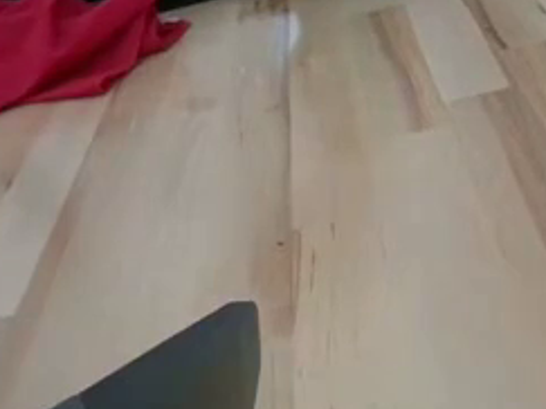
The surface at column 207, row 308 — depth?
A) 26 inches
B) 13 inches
B) 13 inches
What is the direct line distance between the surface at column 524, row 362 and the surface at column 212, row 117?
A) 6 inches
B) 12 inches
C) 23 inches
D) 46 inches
B) 12 inches
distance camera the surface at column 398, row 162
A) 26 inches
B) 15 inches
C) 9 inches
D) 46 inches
B) 15 inches
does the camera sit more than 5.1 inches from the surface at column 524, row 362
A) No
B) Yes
B) Yes
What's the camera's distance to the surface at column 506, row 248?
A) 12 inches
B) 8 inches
A) 12 inches
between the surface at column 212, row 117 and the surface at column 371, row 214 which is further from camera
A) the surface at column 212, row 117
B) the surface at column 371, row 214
A) the surface at column 212, row 117
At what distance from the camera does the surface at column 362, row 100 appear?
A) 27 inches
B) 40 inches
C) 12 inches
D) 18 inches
D) 18 inches
